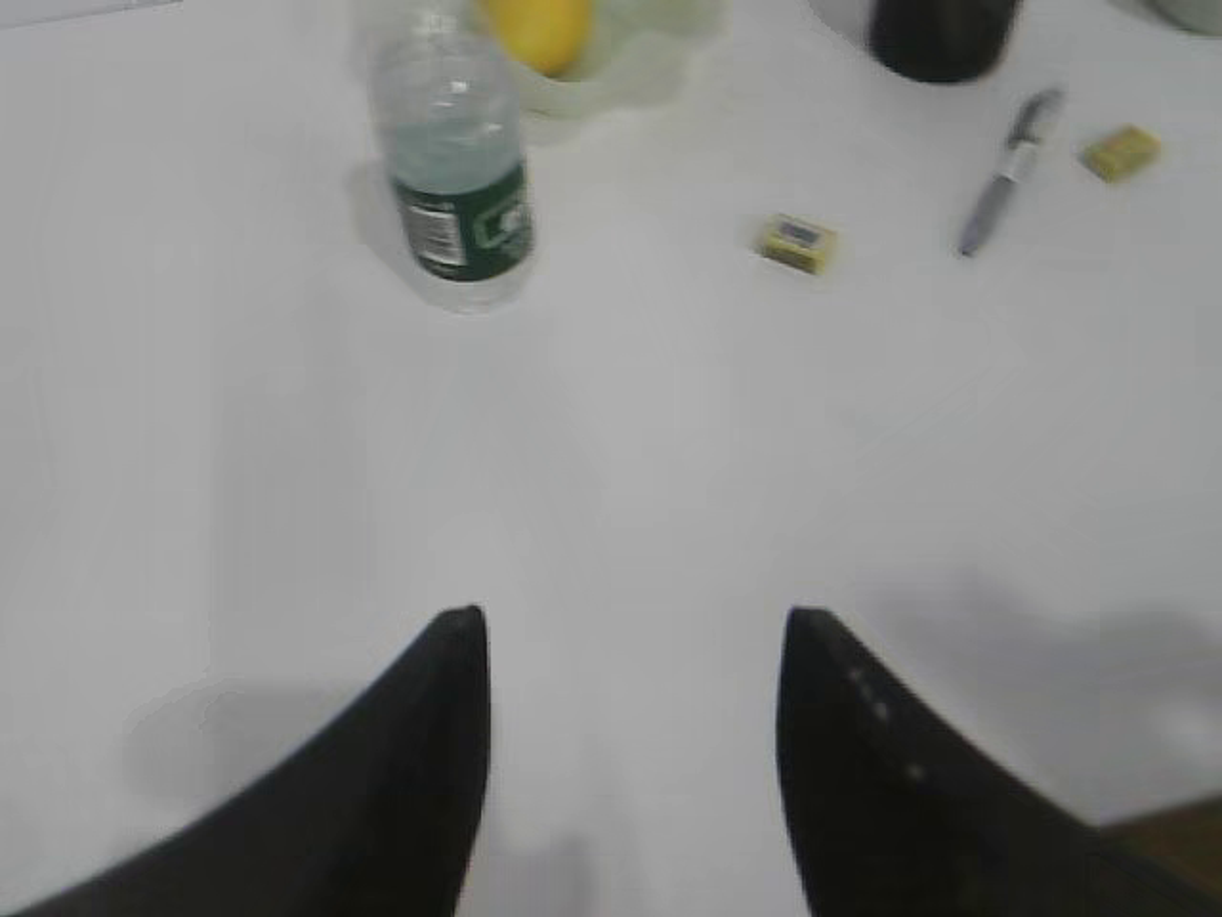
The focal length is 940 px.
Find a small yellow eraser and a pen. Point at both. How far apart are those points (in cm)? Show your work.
Small yellow eraser: at (1121, 153), depth ≈ 48.4 cm
Pen: at (1041, 109), depth ≈ 51.6 cm
Gap across the image ≈ 4.2 cm
Depth gap = 51.6 - 48.4 = 3.2 cm
Total distance = √(gap across the image² + depth gap²) = √(4.2² + 3.2²) = 5.3 cm
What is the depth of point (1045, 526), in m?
0.38
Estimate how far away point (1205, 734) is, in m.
0.33
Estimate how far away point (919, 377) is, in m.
0.42
